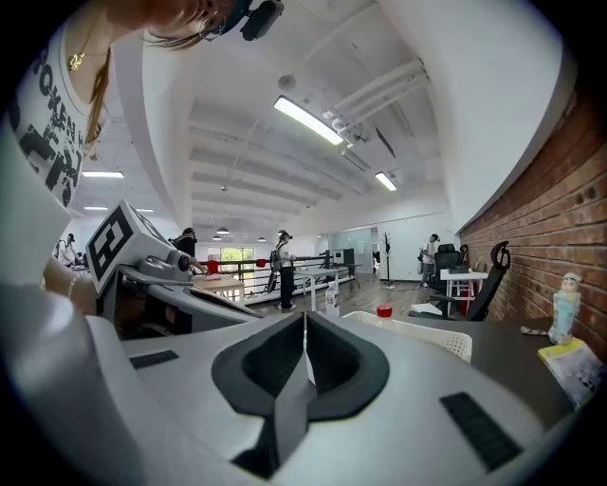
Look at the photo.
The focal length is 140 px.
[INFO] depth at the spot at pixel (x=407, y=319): 0.57 m
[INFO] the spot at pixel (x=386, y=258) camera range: 4.75 m
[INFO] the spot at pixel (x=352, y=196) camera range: 5.73 m
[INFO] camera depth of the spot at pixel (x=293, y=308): 2.91 m
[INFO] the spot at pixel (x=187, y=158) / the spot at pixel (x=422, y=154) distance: 5.70 m
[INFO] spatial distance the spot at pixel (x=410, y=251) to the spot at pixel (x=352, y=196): 3.14 m
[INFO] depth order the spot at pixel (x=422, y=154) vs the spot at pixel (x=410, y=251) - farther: The spot at pixel (x=410, y=251)
